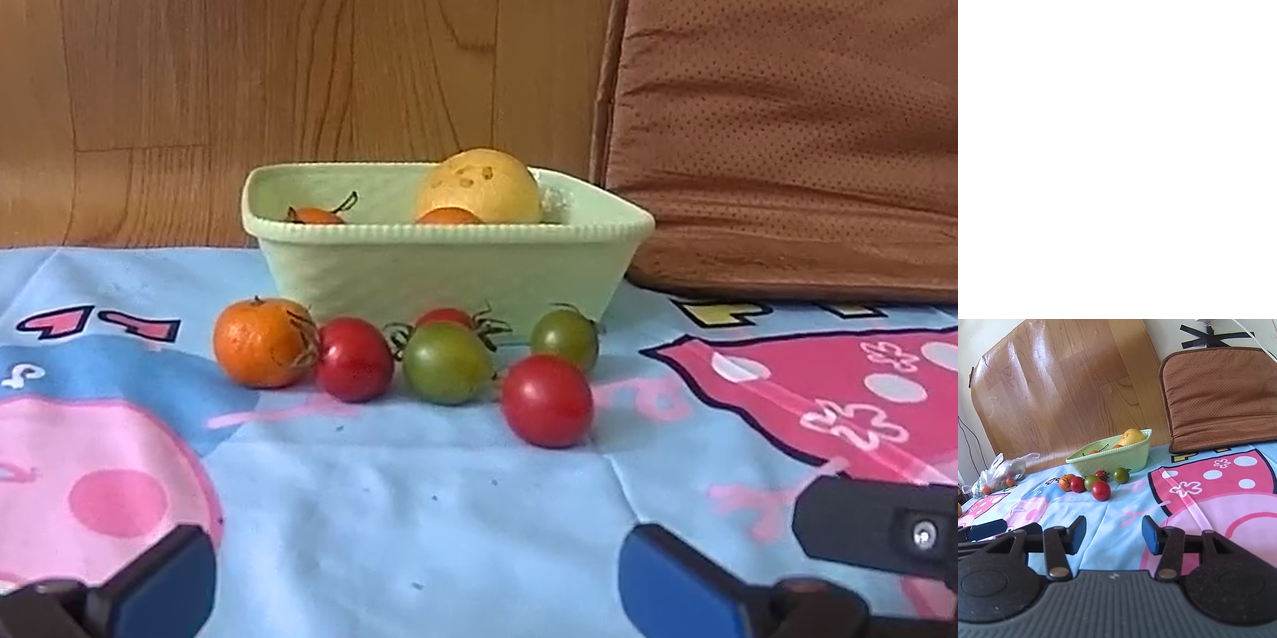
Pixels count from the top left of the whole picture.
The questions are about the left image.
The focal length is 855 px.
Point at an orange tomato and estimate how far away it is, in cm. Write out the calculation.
Location: (263, 340)
Edge pixels: (213, 344), (317, 344)
Apparent size = 317 − 213 = 104 px
Physical size ≈ 3.8 cm
Distance = focal length × physical size / apparent size = 855 × 3.8 / 104 = 31.2 cm
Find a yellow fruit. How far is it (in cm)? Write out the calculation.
Location: (480, 184)
Edge pixels: (420, 185), (537, 185)
Apparent size = 537 − 420 = 117 px
Physical size ≈ 6.1 cm
Distance = focal length × physical size / apparent size = 855 × 6.1 / 117 = 44.6 cm
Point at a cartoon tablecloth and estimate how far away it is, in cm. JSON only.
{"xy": [409, 506], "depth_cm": 24.1}
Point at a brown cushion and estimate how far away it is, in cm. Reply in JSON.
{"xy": [821, 104], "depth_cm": 52.5}
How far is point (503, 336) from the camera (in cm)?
34.8
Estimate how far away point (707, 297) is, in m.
0.42
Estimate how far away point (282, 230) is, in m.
0.31
